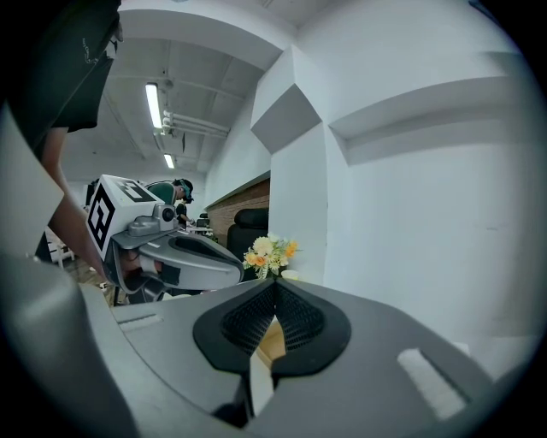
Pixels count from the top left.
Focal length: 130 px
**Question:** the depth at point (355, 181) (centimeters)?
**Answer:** 52 cm

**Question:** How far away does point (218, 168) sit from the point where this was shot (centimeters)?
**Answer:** 259 cm

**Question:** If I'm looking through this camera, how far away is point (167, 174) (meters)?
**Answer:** 3.94 m

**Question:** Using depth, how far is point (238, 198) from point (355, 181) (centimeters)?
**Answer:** 157 cm

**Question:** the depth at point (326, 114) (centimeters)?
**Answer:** 46 cm

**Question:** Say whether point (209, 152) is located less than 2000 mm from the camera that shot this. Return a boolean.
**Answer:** False

